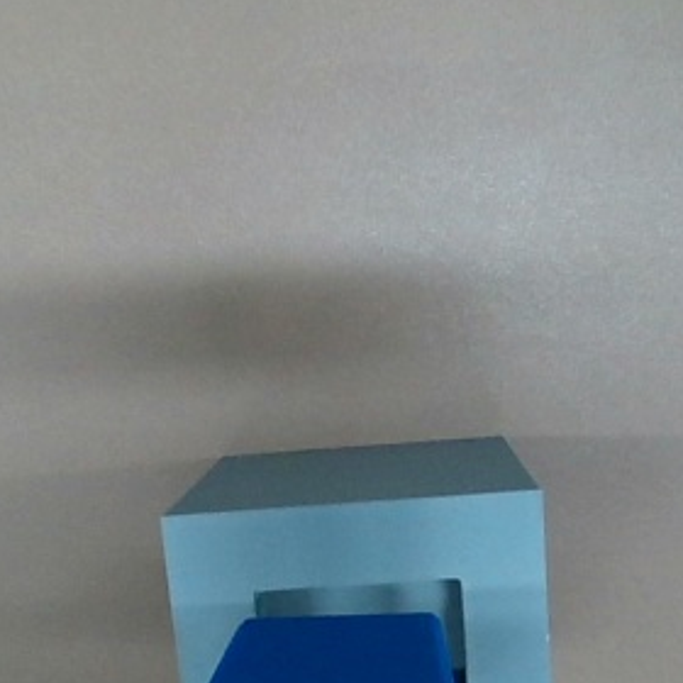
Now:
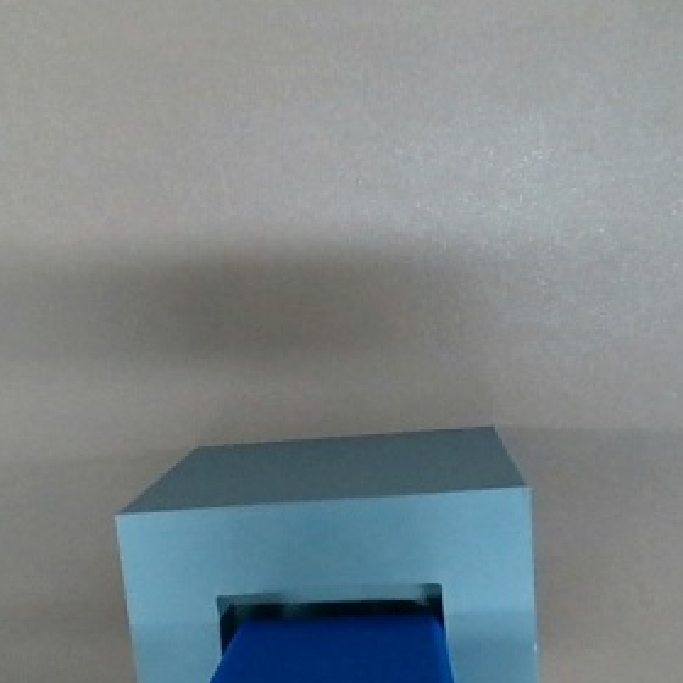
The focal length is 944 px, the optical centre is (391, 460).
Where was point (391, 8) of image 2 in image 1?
[396, 45]
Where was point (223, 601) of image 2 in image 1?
[260, 598]
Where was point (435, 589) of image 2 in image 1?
[455, 584]
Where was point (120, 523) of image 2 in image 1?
[162, 527]
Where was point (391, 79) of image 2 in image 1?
[397, 110]
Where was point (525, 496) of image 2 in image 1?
[538, 498]
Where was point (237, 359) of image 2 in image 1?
[257, 374]
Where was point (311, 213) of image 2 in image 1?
[324, 236]
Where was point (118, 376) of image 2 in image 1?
[145, 392]
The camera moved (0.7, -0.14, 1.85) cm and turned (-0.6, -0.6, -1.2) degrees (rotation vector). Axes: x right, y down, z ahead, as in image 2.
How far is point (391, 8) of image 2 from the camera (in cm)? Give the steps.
Match in image 1: (396, 45)
Lens distortion: small
Without the rotation = (396, 45) rotated by (0.6, 0.6, 1.2) degrees = (415, 33)
Disparity in y = 33 - 8 = 25 px
Pixels from centre = 33 - 460 = -427 px
Depth = (focal length * move down - pixels from centre * move ahead) / disparity = (944 * (-0.14) - (-427) * 1.85) / 25 = (-132.16 - (-789.95)) / 25 = 657.79 / 25 = 26.3 cm
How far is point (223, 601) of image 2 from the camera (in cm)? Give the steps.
Match in image 1: (260, 598)
Lens distortion: small
Without the rotation = (260, 598) rotated by (0.6, 0.6, 1.2) degrees = (267, 585)
Disparity in x = 267 - 223 = 44 px
Pixels from centre = 267 - 391 = -124 px
Depth = (focal length * move right - pixels from centre * move ahead) / disparity = (944 * 0.7 - (-124) * 1.85) / 44 = (660.8 - (-229.4)) / 44 = 890.2 / 44 = 20.2 cm
